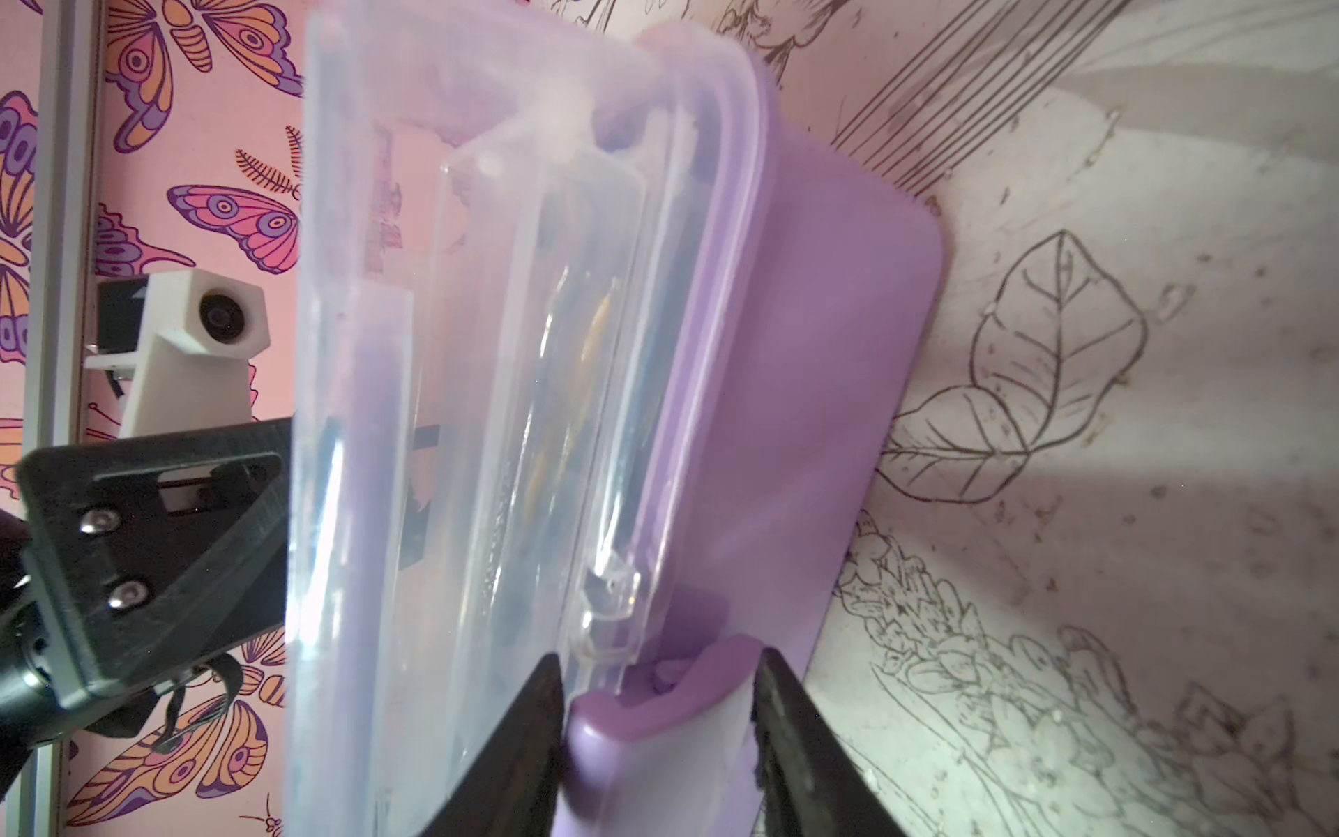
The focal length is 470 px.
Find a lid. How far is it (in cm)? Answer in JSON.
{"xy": [537, 178], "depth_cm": 7.8}
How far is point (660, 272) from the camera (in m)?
0.08
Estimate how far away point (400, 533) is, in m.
0.09
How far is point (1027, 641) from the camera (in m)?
0.10
